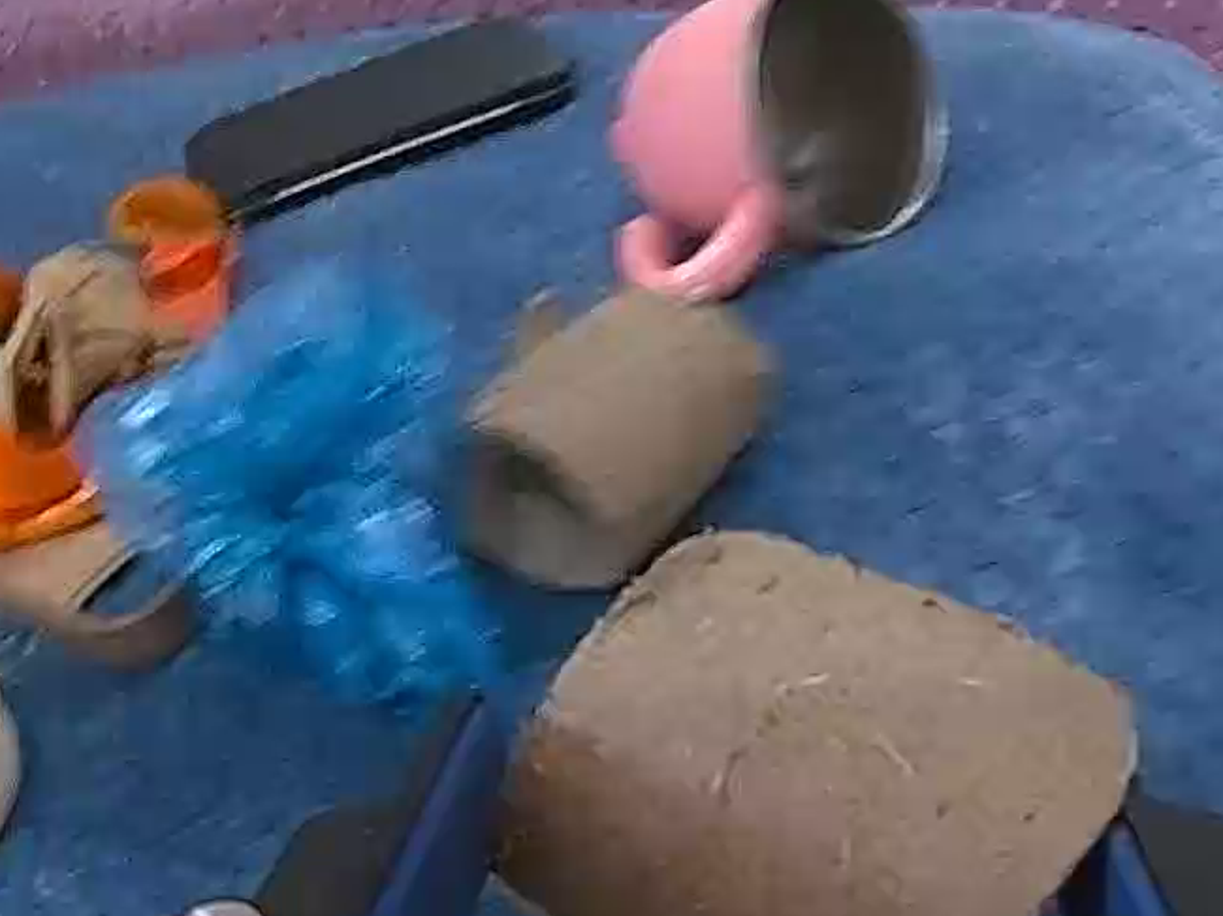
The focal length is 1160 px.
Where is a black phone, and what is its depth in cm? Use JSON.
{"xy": [448, 89], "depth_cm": 42.3}
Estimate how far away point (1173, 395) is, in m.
0.241
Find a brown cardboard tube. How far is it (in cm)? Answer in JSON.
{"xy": [593, 446], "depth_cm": 20.7}
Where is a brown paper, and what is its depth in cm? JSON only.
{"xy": [804, 794], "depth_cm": 9.9}
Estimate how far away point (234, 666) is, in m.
0.202
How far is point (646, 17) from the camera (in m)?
0.485
